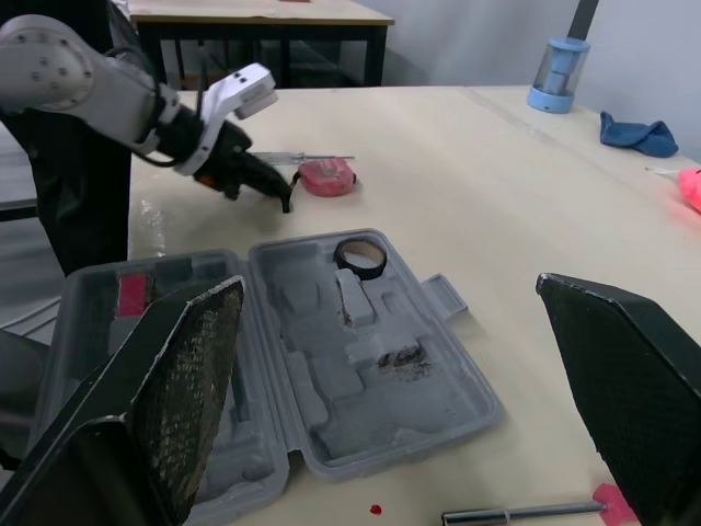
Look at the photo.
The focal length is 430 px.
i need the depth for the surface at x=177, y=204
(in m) 0.426 metres.
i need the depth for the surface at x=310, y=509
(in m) 0.216 metres.
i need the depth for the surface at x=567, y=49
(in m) 0.660 metres.
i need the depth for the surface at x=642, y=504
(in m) 0.066 metres.
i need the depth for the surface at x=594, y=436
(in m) 0.079 metres.
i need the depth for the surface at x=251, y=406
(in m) 0.245 metres.
